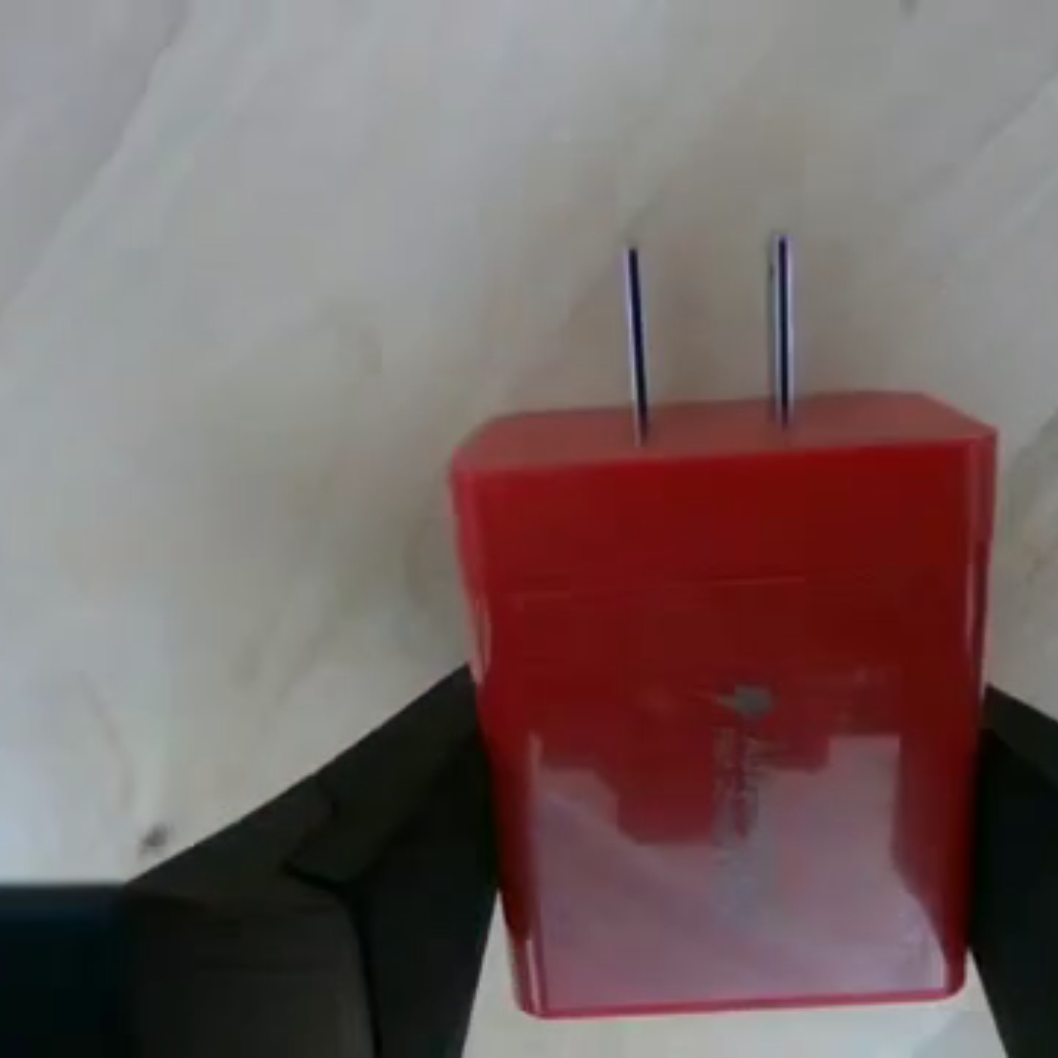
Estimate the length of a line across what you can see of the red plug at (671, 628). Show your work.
Physical span ≈ 4.2 cm
Opposite edges: (478, 638), (983, 612)
Span in the image = √((983 − 478)² + (638 − 612)²) = 506 px
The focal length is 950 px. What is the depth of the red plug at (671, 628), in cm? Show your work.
Depth = focal length × physical span ÷ span in the image = 950 × 4.2 ÷ 506 = 7.9 cm
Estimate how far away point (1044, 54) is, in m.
0.091
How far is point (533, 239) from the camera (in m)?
0.095
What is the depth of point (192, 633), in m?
0.106
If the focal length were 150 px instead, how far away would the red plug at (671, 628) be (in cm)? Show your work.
Depth = focal length × physical span ÷ span in the image = 150 × 4.2 ÷ 506 = 1.2 cm
